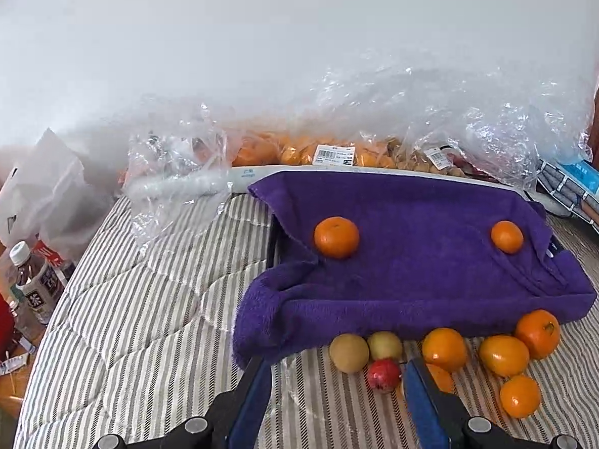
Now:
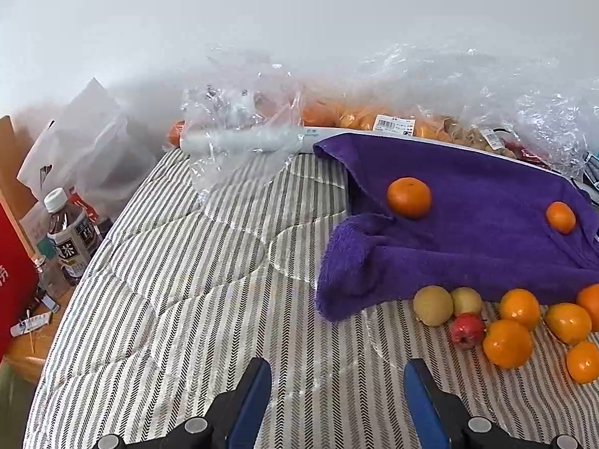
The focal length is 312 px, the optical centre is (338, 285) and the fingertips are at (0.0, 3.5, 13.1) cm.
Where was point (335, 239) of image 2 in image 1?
[248, 297]
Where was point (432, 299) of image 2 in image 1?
[346, 348]
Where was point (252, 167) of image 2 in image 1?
[192, 213]
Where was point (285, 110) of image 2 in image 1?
[217, 156]
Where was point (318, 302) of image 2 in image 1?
[236, 357]
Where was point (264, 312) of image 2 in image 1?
[194, 365]
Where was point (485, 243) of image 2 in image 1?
[418, 277]
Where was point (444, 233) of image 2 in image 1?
[374, 271]
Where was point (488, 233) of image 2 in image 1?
[423, 265]
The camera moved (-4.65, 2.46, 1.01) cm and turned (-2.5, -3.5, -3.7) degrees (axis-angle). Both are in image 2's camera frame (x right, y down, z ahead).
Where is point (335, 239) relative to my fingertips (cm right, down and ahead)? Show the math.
Same point in image 1: (248, 297)
Lens distortion: small
Corrected for the turn = (248, 297) rotated by (2.5, 3.5, 3.7) degrees = (268, 278)
Shift in x = 268 - 335 = -67 px
Pixels from centre = 268 - 338 = -70 px
Depth = (focal length * move right - pixels from centre * move ahead) / shift = (312 * (-4.65) - (-70) * 1.01) / (-67) = (-1450.8 - (-70.7)) / (-67) = -1380.1 / (-67) = 20.6 cm
Right of the camera = (x - centre x) * depth / focal length = (335 - 338) * 20.6 / 312 = -0.2 cm
Down from the camera = (y - centre y) * depth / focal length = (239 - 285) * 20.6 / 312 = -3.0 cm
Offset = (right, down, depth) - fingertips = (-0.2, -3.0, 20.6) - (0.0, 3.5, 13.1) = (-0.2, -6.5, 7.5) cm
Between the fingers? no
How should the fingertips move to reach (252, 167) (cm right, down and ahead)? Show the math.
Same point in image 1: (192, 213)
Lens distortion: too large to triangulate
Depth ~ 29.7 cm
Right of the camera ~ -8.9 cm
Down from the camera ~ -12.3 cm
Offset = (right, down, depth) - fingertips = (-8.9, -12.3, 29.7) - (0.0, 3.5, 13.1) = (-8.9, -15.8, 16.6) cm
Between the fingers? no
